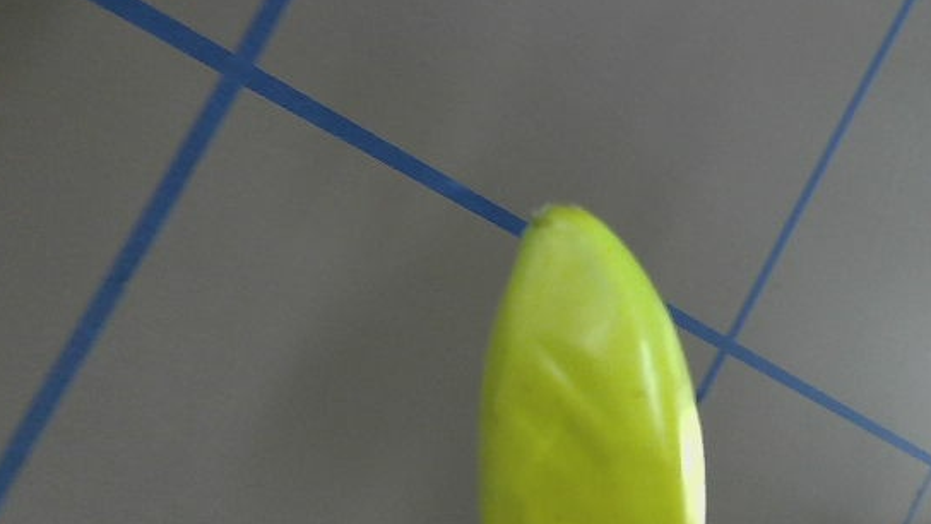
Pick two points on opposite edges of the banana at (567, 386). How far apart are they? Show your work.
Physical size ≈ 3.9 cm
Edges: (483, 386), (690, 386)
Size in pixels = 690 - 483 = 207 px
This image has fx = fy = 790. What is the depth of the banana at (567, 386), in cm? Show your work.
Depth = focal length × physical size / size in pixels = 790 × 3.9 / 207 = 14.9 cm
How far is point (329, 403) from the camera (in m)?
0.423
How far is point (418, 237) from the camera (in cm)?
42.8
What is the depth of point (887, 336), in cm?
72.6
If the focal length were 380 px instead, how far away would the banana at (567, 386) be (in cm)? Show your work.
Depth = focal length × physical size / size in pixels = 380 × 3.9 / 207 = 7.2 cm
